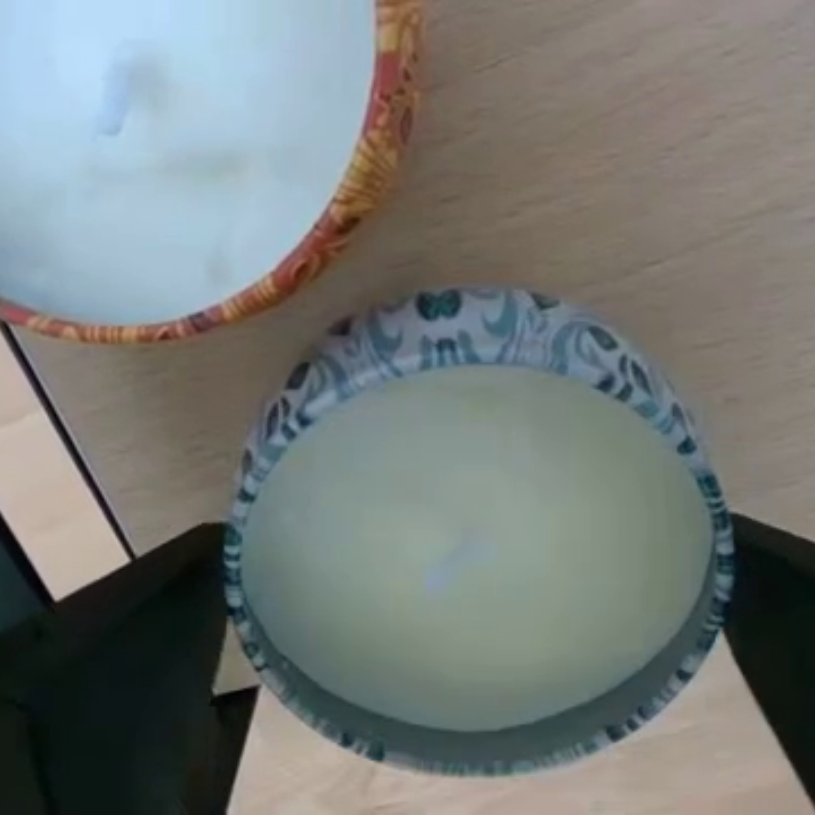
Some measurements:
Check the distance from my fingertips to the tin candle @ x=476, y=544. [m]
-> 0.012 m
